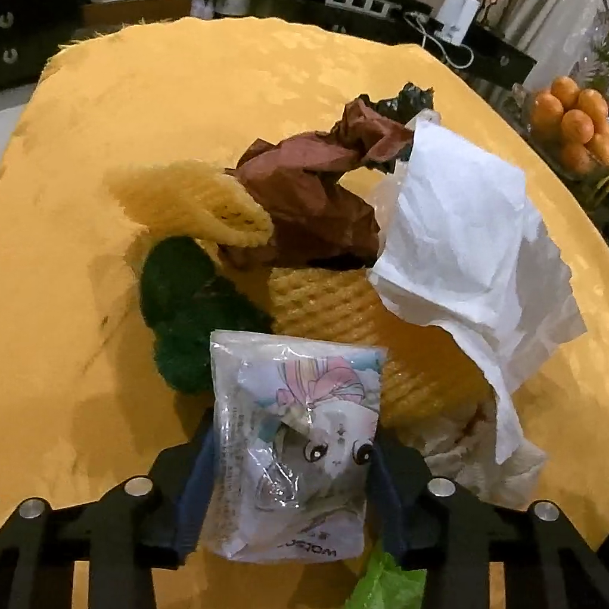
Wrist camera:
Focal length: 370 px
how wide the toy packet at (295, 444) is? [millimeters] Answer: 43
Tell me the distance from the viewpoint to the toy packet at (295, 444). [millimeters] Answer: 97
